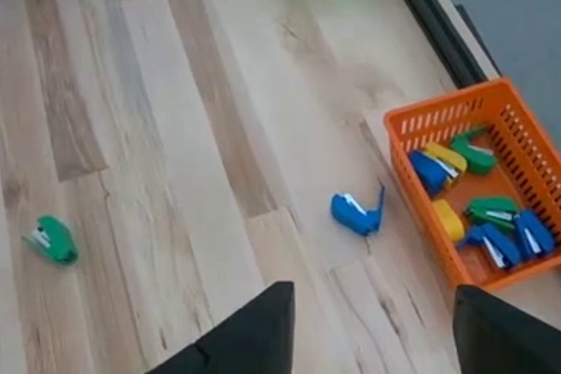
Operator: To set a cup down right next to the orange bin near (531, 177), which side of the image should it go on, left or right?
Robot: right
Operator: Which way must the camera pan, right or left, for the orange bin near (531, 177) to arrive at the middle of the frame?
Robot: right
